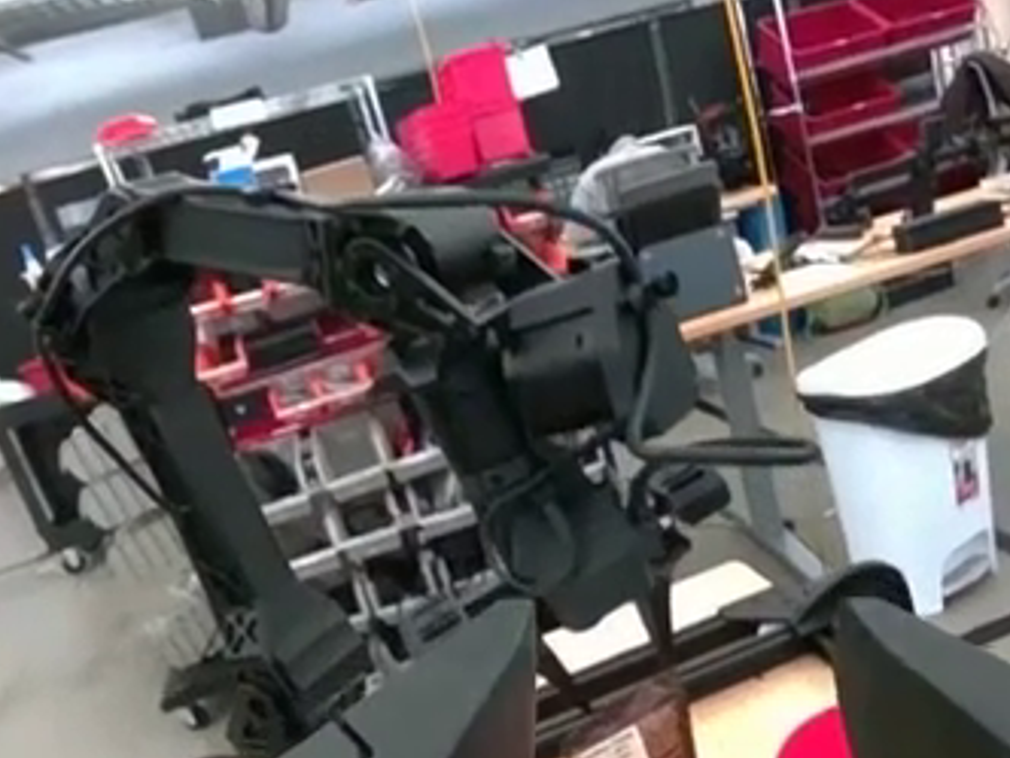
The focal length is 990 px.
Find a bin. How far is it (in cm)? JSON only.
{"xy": [898, 391], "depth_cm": 209.9}
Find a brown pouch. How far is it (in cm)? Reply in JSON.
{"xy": [634, 753], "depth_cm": 52.9}
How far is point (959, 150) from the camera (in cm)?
285.6
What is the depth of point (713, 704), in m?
0.712
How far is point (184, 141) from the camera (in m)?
3.758
